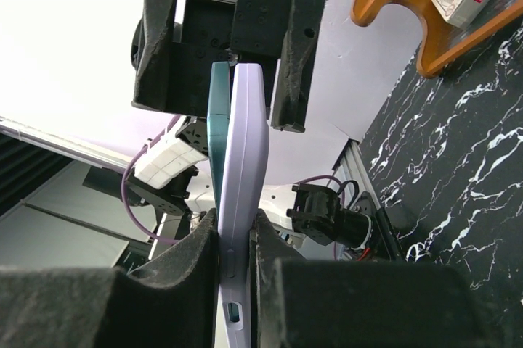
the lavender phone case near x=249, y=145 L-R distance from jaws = Right: 0.007 metres.
